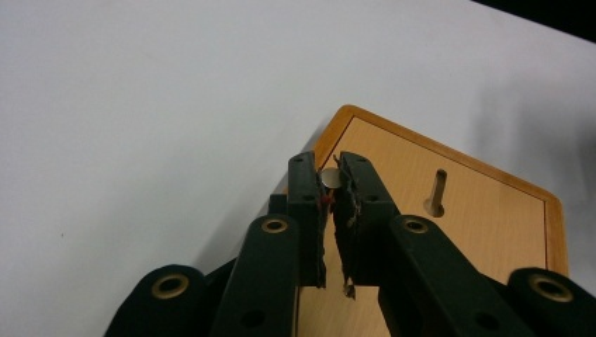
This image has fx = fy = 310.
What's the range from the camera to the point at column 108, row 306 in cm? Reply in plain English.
The z-distance from the camera to the point at column 108, row 306 is 11.5 centimetres.

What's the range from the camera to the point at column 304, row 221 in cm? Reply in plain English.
The z-distance from the camera to the point at column 304, row 221 is 7.7 centimetres.

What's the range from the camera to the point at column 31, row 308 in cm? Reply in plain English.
The z-distance from the camera to the point at column 31, row 308 is 11.1 centimetres.

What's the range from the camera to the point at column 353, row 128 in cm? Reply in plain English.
The z-distance from the camera to the point at column 353, row 128 is 16.1 centimetres.

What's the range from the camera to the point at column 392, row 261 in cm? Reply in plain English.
The z-distance from the camera to the point at column 392, row 261 is 6.7 centimetres.

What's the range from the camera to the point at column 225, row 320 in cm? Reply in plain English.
The z-distance from the camera to the point at column 225, row 320 is 4.6 centimetres.

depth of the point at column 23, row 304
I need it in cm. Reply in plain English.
The distance between the lens and the point at column 23, row 304 is 11.1 centimetres.

